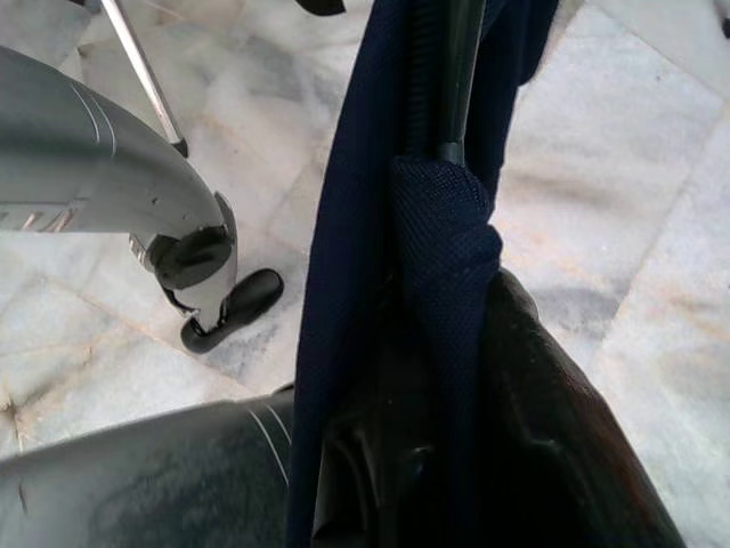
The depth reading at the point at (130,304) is 31.0 inches.
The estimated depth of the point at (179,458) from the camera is 6.3 inches.
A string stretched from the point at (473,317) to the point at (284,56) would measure 36.4 inches.
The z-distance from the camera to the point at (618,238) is 29.8 inches.
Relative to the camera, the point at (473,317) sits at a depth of 2.5 inches.
